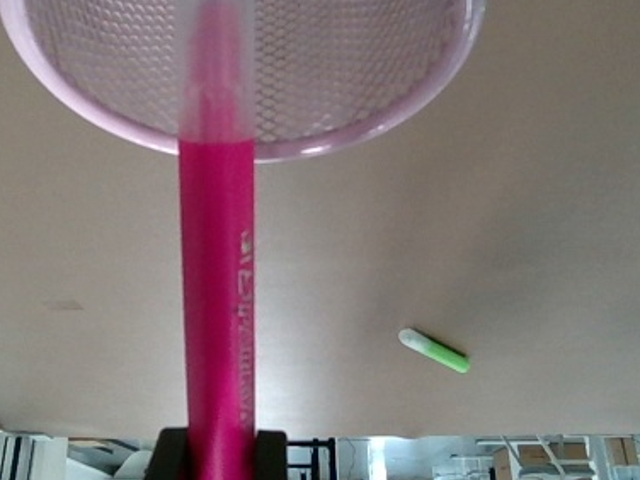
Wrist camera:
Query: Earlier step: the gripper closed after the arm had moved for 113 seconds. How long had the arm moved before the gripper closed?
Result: 113 seconds
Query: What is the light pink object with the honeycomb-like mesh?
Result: It looks like a pink mesh holder or basket.
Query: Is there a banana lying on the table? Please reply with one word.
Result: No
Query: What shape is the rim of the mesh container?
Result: Round and curved
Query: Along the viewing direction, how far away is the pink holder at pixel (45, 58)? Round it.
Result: It's roughly 12 cm from the lens.
